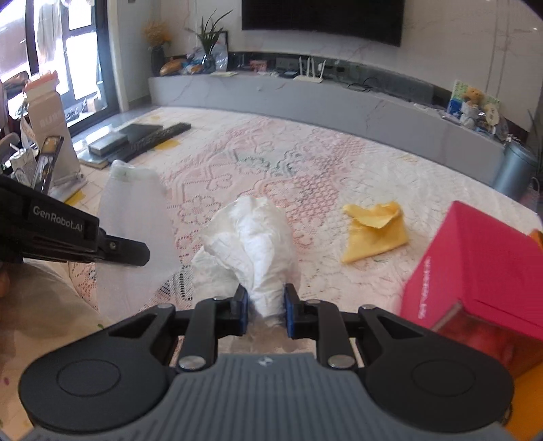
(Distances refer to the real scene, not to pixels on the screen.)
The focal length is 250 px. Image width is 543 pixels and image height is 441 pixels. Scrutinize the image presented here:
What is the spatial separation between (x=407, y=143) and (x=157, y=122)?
1501 mm

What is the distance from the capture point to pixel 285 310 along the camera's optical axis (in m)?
0.118

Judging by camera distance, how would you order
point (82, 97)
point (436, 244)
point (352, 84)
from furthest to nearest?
point (82, 97), point (352, 84), point (436, 244)

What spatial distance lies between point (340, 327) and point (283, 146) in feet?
1.465

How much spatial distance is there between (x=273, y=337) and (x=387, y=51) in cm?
191.9

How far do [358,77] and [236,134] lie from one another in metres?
1.532

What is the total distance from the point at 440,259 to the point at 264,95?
182.9cm

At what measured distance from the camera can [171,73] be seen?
75.65 inches

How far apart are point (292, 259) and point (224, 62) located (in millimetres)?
2265

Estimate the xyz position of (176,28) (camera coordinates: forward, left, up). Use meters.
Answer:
(1.756, 0.874, 1.930)

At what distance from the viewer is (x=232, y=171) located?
41.3 centimetres

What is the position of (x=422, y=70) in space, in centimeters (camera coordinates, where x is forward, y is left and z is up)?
(125.1, -106.2, 109.4)

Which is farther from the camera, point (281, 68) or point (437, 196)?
point (281, 68)

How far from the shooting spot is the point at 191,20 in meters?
1.657

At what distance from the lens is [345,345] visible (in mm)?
65

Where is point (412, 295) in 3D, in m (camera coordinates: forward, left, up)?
(0.212, -0.139, -0.064)

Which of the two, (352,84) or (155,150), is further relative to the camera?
(352,84)

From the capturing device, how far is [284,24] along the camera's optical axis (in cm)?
140.2

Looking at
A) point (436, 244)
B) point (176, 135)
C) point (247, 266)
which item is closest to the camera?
point (247, 266)

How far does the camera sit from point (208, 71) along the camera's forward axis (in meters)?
1.815

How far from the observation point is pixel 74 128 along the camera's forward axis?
1.889m

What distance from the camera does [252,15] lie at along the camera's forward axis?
1423mm

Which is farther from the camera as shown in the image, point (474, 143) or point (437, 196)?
point (474, 143)
